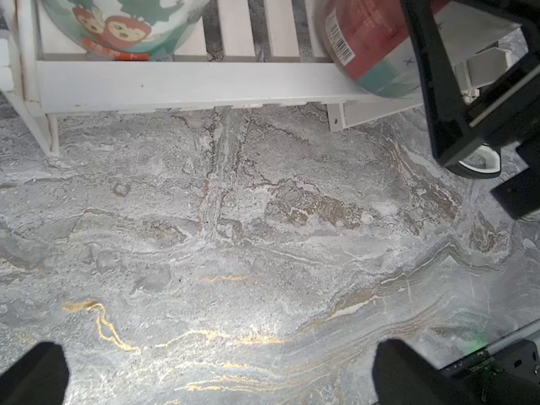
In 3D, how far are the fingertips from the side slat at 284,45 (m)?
0.169
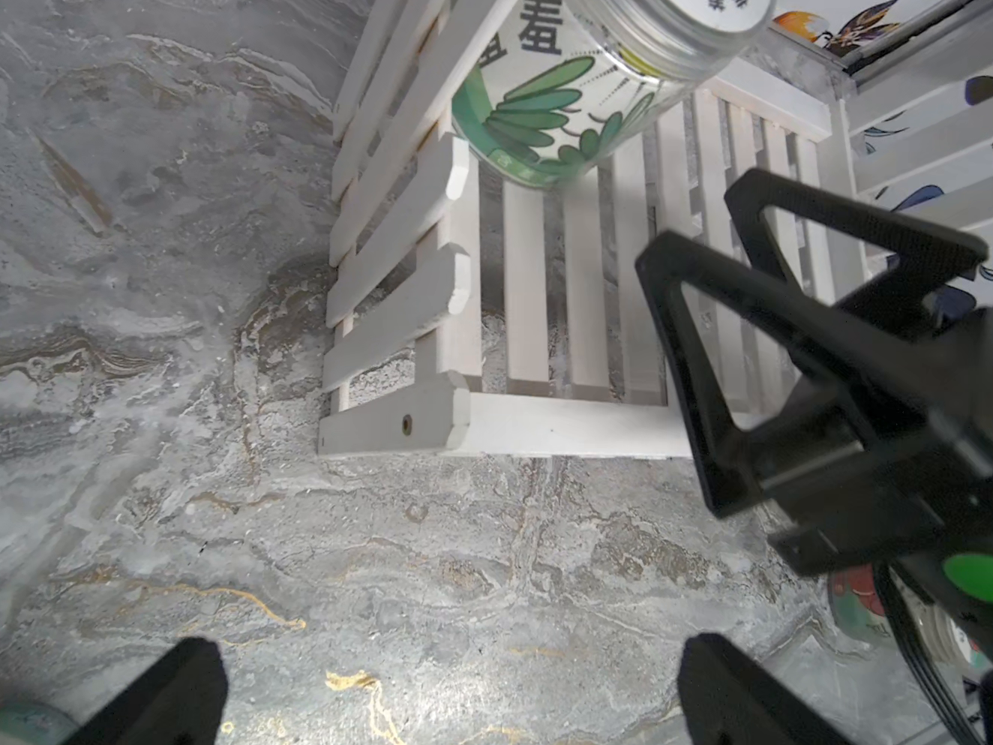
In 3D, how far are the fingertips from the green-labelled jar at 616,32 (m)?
0.159
